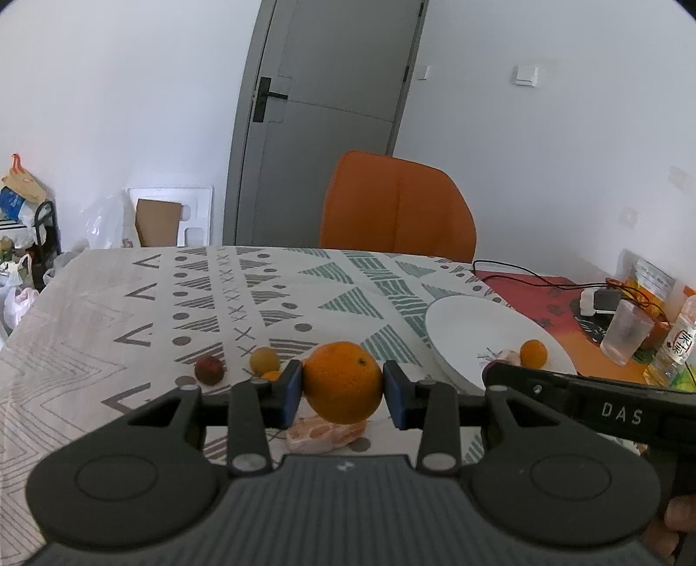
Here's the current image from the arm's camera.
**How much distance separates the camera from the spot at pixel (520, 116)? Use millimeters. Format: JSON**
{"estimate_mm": 928}

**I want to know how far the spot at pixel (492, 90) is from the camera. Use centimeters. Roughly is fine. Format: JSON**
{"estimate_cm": 103}

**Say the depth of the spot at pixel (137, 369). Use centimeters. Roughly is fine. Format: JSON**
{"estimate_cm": 24}

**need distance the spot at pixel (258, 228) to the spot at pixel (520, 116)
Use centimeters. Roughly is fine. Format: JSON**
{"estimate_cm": 138}

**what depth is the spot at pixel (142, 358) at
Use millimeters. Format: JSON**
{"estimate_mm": 248}

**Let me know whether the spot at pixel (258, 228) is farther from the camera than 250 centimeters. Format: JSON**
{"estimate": false}

